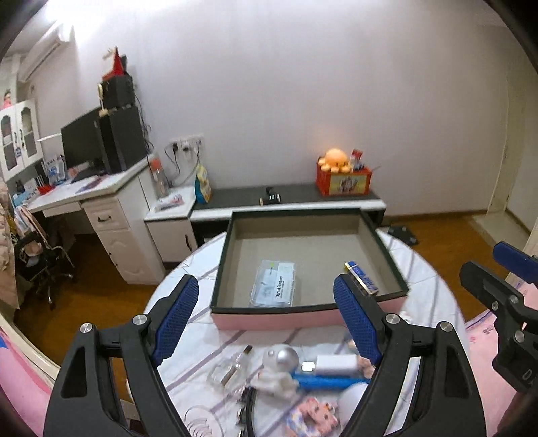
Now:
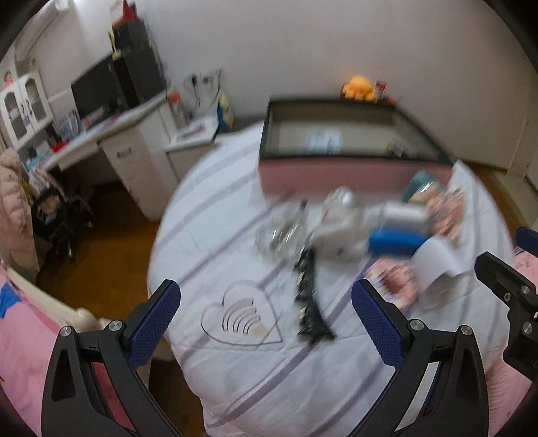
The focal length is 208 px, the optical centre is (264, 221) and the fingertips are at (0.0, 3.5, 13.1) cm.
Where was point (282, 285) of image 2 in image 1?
[227, 412]
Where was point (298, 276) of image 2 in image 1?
[239, 407]
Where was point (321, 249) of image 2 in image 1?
[258, 390]
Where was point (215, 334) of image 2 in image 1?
out of view
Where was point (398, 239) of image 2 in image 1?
[327, 382]
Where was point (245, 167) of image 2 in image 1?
[204, 297]
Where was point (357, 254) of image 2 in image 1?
[286, 398]
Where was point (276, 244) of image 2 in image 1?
[224, 382]
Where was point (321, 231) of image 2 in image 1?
[255, 385]
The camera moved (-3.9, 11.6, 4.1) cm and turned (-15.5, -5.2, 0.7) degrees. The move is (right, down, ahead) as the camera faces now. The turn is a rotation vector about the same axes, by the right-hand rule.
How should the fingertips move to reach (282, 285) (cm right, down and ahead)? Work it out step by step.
Match in image 1: (227, 412)
Lens distortion: too large to triangulate
Depth by eye ≈ 17.8 cm
Right of the camera ≈ 1.6 cm
Down from the camera ≈ 5.7 cm
Offset = (right, down, depth) - fingertips = (1.6, 5.7, 17.8) - (0.0, 3.5, 13.1) = (1.6, 2.2, 4.7) cm
If I closed now, would that point be between the fingertips? no
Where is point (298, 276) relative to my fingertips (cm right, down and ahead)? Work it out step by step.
Match in image 1: (239, 407)
Lens distortion: too large to triangulate
Depth by eye ≈ 18.1 cm
Right of the camera ≈ 3.1 cm
Down from the camera ≈ 5.0 cm
Offset = (right, down, depth) - fingertips = (3.1, 5.0, 18.1) - (0.0, 3.5, 13.1) = (3.1, 1.5, 5.0) cm
If I closed now, would that point be between the fingertips? no
